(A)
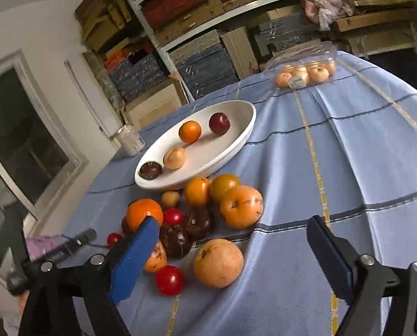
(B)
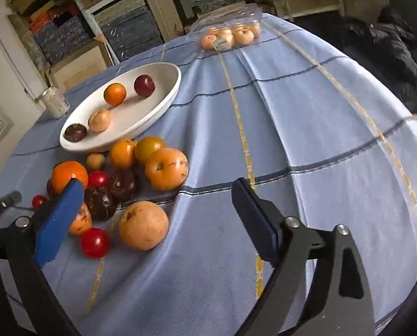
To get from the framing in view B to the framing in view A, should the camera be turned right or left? left
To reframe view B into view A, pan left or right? left
